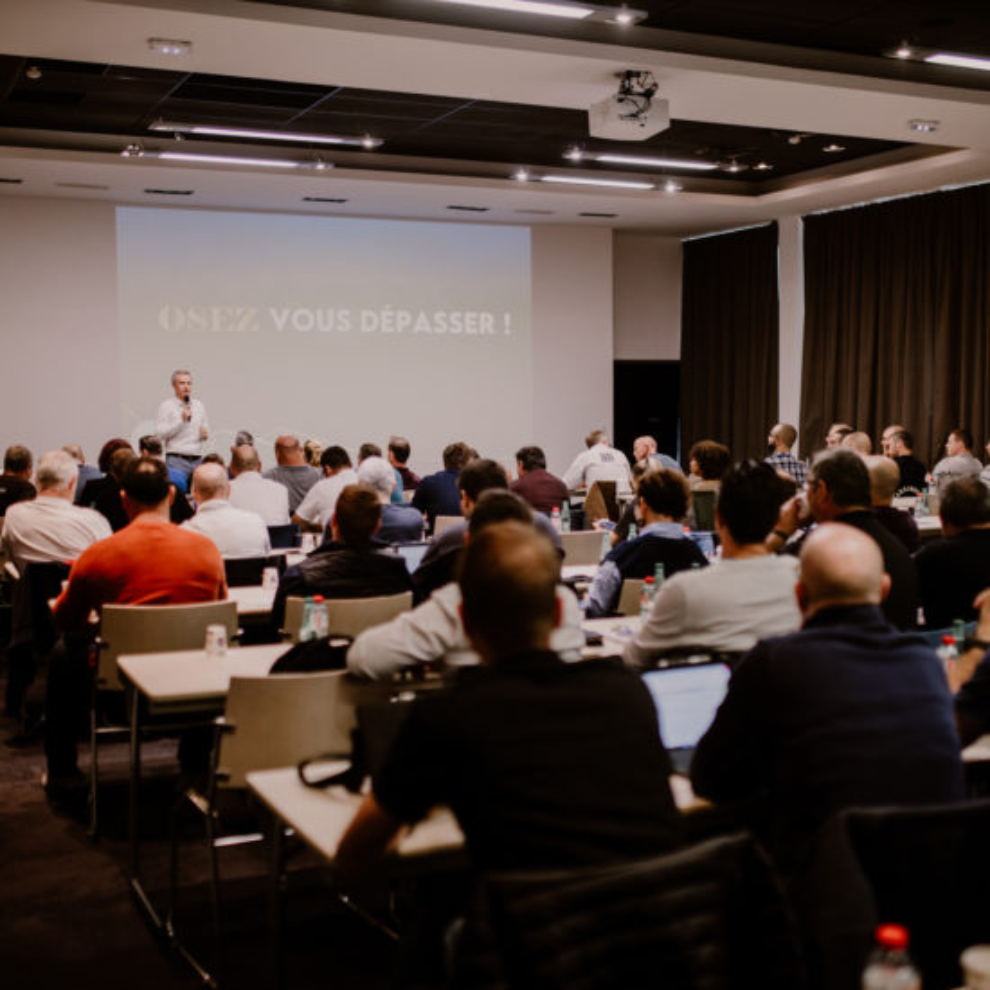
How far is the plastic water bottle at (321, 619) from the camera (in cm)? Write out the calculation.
Endpoints: (318, 595), (323, 637)
Physical span ≈ 15.4 cm
Apparent span = √((323 - 318)² + (637 - 595)²) = 42 px
Focal length ≈ 1220 px
Distance from the camera = focal length × physical span / apparent span = 1220 × 15.4 / 42 = 447.3 cm
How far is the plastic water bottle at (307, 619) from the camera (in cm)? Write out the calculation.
Endpoints: (307, 598), (306, 641)
Physical span ≈ 15.9 cm
Apparent span = √((307 - 306)² + (641 - 598)²) = 43 px
Distance from the camera = focal length × physical span / apparent span = 1220 × 15.9 / 43 = 451.1 cm
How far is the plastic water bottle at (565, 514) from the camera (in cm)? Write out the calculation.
Endpoints: (565, 500), (565, 532)
Physical span ≈ 22.5 cm
Apparent span = 532 - 500 = 32 px
Distance from the camera = focal length × physical span / apparent span = 1220 × 22.5 / 32 = 857.8 cm
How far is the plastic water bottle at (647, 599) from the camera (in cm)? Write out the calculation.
Endpoints: (649, 577), (643, 617)
Physical span ≈ 15.9 cm
Apparent span = √((649 - 643)² + (617 - 577)²) = 40 px
Distance from the camera = focal length × physical span / apparent span = 1220 × 15.9 / 40 = 484.9 cm
